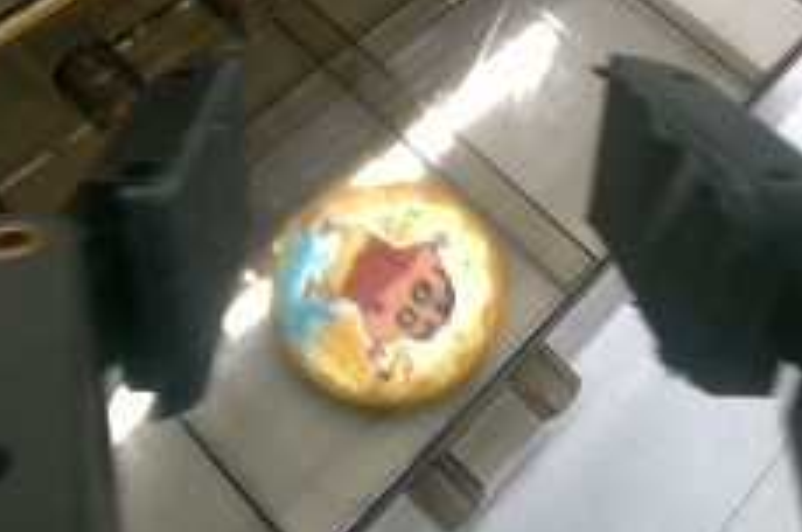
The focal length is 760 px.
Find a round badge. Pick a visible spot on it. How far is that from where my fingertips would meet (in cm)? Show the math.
Where the fingertips would meet: pixel (405, 153), depth ≈ 10.8 cm
Round badge: pixel (390, 288), depth ≈ 14.8 cm
Ahead = object depth − fingertip depth = 14.8 − 10.8 = 4.0 cm
Right of the fingertips ≈ -0.1 cm
Down from the fingertips ≈ 2.5 cm
Straight-line distance = √(ahead² + right² + down²) = √(4.0² + (-0.1)² + 2.5²) = 4.7 cm
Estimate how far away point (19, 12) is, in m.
0.10
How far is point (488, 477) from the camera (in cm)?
12.3
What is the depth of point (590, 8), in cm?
18.8
